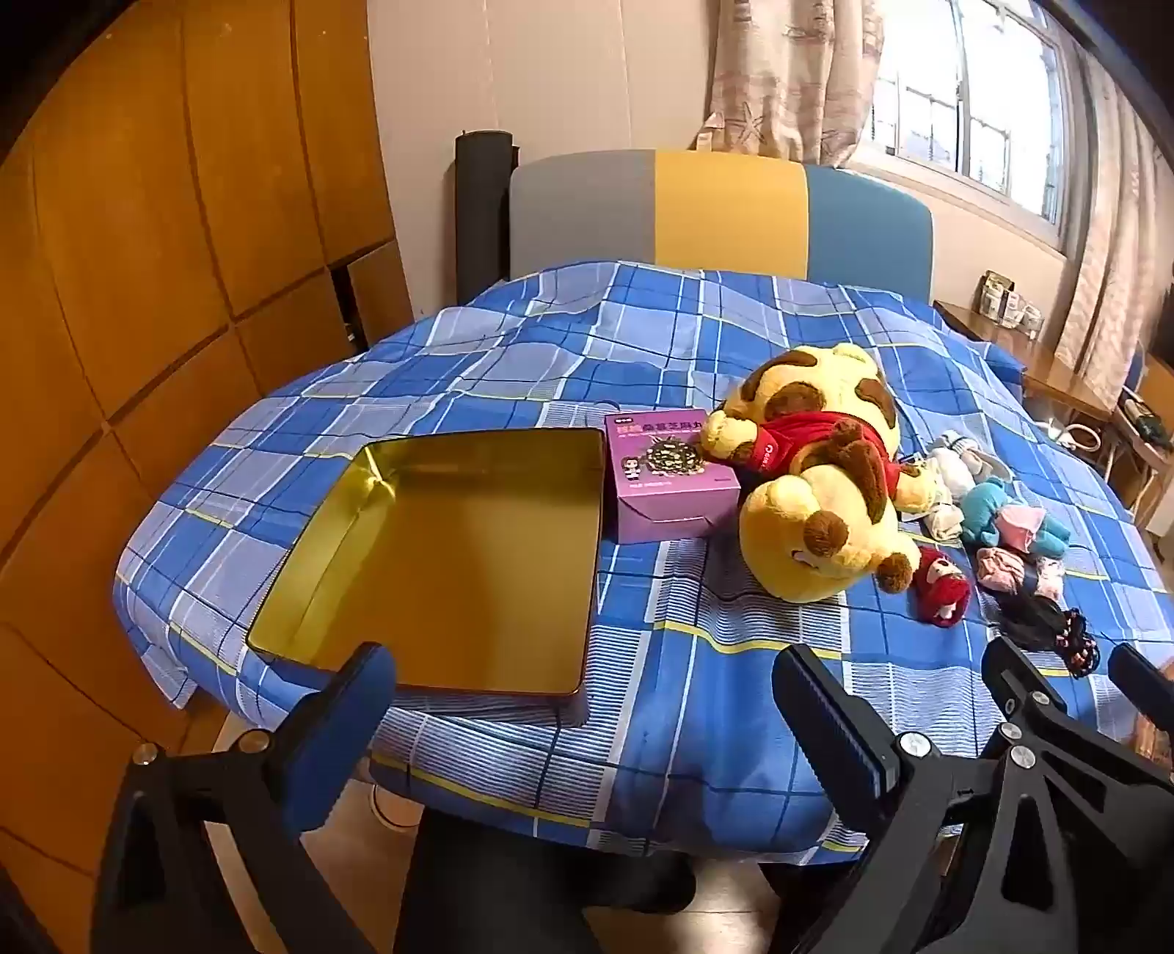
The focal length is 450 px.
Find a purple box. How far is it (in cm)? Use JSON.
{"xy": [670, 494], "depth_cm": 35.3}
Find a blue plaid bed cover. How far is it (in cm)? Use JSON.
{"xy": [687, 756], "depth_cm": 25.5}
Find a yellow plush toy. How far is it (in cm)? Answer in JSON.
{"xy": [813, 419], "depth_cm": 32.5}
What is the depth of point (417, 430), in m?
0.56
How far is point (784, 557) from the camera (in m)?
0.29
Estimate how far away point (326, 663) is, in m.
0.32
